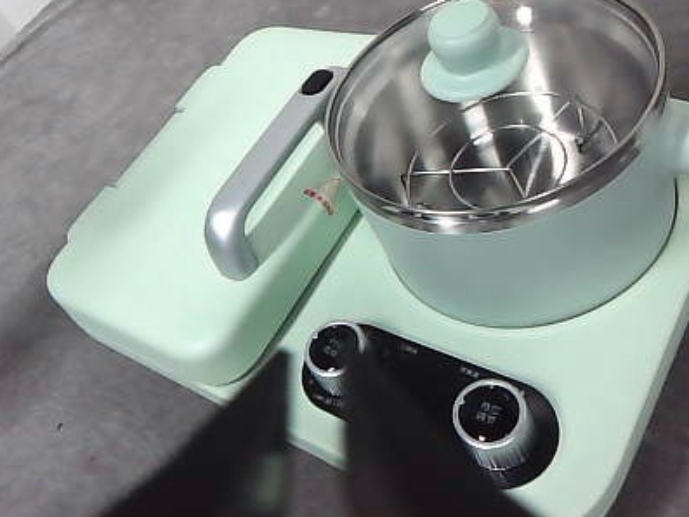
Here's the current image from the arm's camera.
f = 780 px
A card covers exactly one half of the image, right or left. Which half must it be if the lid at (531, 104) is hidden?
right
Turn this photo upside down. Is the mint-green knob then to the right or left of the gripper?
left
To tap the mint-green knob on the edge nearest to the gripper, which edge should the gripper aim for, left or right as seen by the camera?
left
